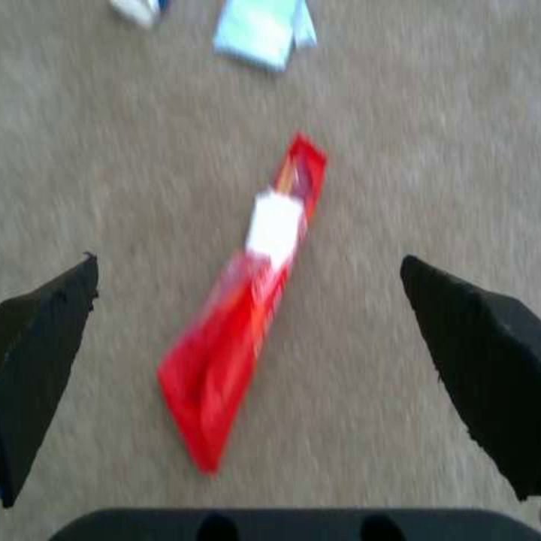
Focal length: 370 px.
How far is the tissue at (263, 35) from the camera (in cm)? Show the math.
True span ≈ 10.8 cm
Edges: (214, 35), (315, 35)
Span in the image = 315 - 214 = 101 px
Depth = focal length * true span / span in the image = 370 * 10.8 / 101 = 39.6 cm
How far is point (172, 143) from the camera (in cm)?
36.2
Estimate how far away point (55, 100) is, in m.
0.381
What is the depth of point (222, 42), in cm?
38.5
